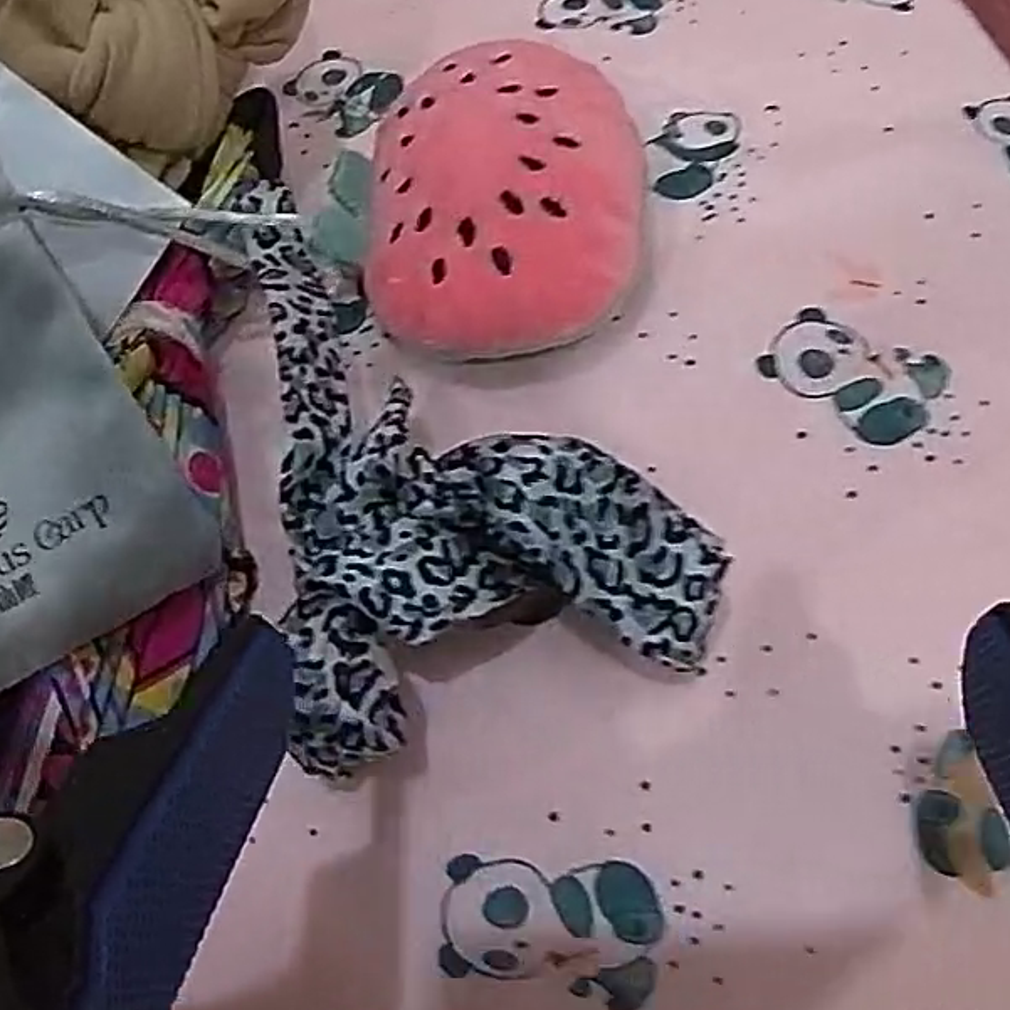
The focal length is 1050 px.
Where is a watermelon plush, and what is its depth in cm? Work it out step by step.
Location: (508, 158)
Opposite edges: (373, 194), (642, 204)
Size in pixels = √((642 − 373)² + (204 − 194)²) = 269 px
Actual size ≈ 5.3 cm
Depth = focal length × actual size / size in pixels = 1050 × 5.3 / 269 = 20.7 cm
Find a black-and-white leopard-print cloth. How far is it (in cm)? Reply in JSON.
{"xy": [405, 538], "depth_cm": 15.8}
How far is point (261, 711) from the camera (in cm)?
10.0
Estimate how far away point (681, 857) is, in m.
0.149
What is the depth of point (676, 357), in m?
0.206
